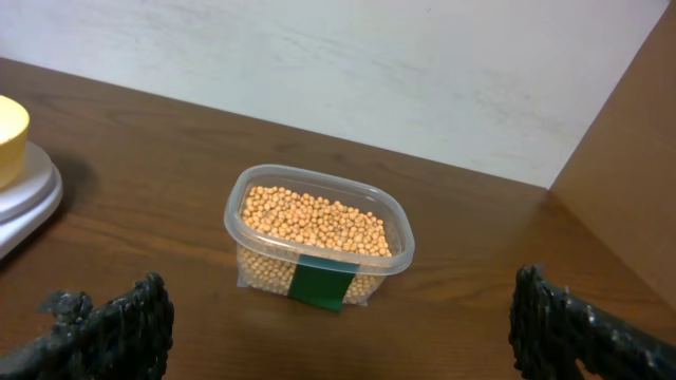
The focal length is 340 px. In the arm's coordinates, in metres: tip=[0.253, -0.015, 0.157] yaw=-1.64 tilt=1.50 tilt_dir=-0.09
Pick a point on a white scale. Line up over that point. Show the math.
White scale: at (32, 194)
Spot straight below the gripper: below the picture
Offset right in the picture ≈ -0.213 m
Offset up in the picture ≈ 0.158 m
Picture right, in the arm's axes = (cos(yaw), sin(yaw)) = (cos(-1.64), sin(-1.64)) = (-0.069, -0.998)
Picture up, in the arm's axes = (-sin(yaw), cos(yaw)) = (0.998, -0.069)
Move = offset right × picture right + offset up × picture up = -0.213 × (-0.069, -0.998) + 0.158 × (0.998, -0.069) = (0.172, 0.202) m
Target = tip + move = (0.253, -0.015) + (0.172, 0.202) = (0.425, 0.187) m
Distance to move = √(0.172² + 0.202²) = 0.265 m
Lined up to begin with (within 0.02 m)? 0.265 ≥ 0.02, so no
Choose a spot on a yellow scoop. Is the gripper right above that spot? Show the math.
Yellow scoop: at (15, 119)
Spot straight below the gripper: below the picture
Offset right in the picture ≈ -0.243 m
Offset up in the picture ≈ 0.190 m
Picture right, in the arm's axes = (cos(yaw), sin(yaw)) = (cos(-1.64), sin(-1.64)) = (-0.069, -0.998)
Picture up, in the arm's axes = (-sin(yaw), cos(yaw)) = (0.998, -0.069)
Move = offset right × picture right + offset up × picture up = -0.243 × (-0.069, -0.998) + 0.190 × (0.998, -0.069) = (0.206, 0.229) m
Target = tip + move = (0.253, -0.015) + (0.206, 0.229) = (0.459, 0.214) m
Distance to move = √(0.206² + 0.229²) = 0.308 m
Lined up (within 0.02 m)? 0.308 ≥ 0.02, so no
